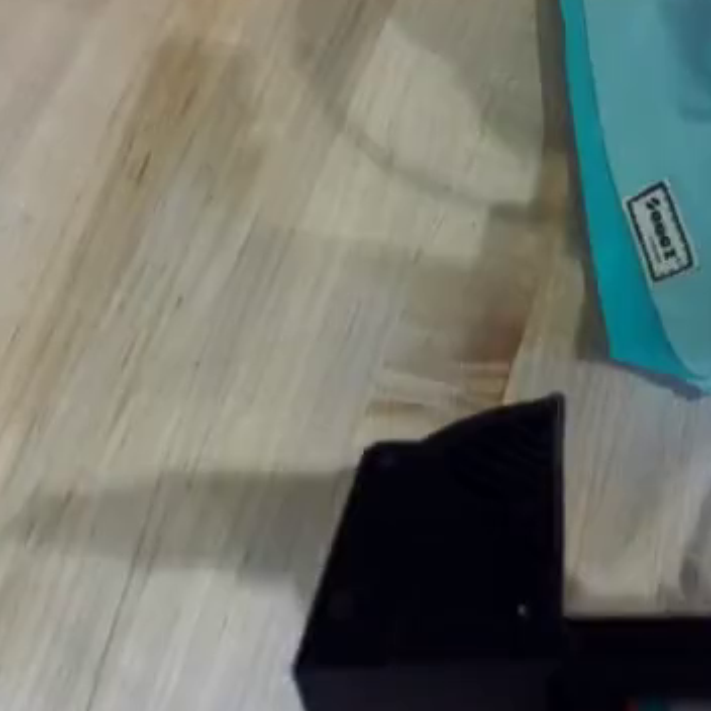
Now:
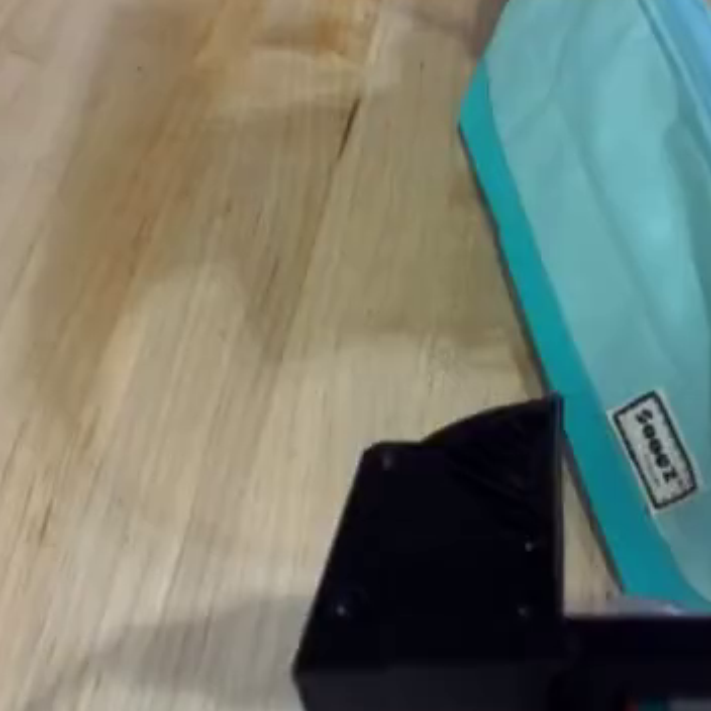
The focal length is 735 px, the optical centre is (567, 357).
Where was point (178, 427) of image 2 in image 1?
[263, 118]
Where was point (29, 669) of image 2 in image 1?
[123, 279]
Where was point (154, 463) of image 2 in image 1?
[240, 143]
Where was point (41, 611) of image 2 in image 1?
[136, 236]
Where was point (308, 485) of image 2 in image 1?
[367, 193]
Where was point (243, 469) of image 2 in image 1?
[315, 166]
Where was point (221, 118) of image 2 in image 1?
out of view
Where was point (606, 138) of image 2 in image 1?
out of view
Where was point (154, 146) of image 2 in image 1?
out of view
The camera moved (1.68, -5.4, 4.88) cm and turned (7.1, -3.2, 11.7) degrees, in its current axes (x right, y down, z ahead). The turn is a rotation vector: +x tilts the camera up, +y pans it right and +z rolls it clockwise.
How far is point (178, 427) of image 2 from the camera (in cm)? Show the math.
In image 1: (263, 118)
Lens distortion: small
Without the rotation = (263, 118) rotated by (-7.1, 3.2, -11.7) degrees = (286, 277)
Parallax in y = 277 - 427 = -150 px
Pixels from centre = 277 - 357 = -80 px
Depth = (focal length * move down - pixels from centre * move ahead) / parallax = (735 * (-5.4) - (-80) * 4.88) / (-150) = (-3969 - (-390.4)) / (-150) = -3578.6 / (-150) = 23.9 cm
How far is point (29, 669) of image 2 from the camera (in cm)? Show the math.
In image 1: (123, 279)
Lens distortion: small
Without the rotation = (123, 279) rotated by (-7.1, 3.2, -11.7) degrees = (179, 456)
Parallax in y = 456 - 669 = -213 px
Pixels from centre = 456 - 357 = 99 px
Depth = (focal length * move down - pixels from centre * move ahead) / parallax = (735 * (-5.4) - 99 * 4.88) / (-213) = (-3969 - 483.12) / (-213) = -4452.12 / (-213) = 20.9 cm
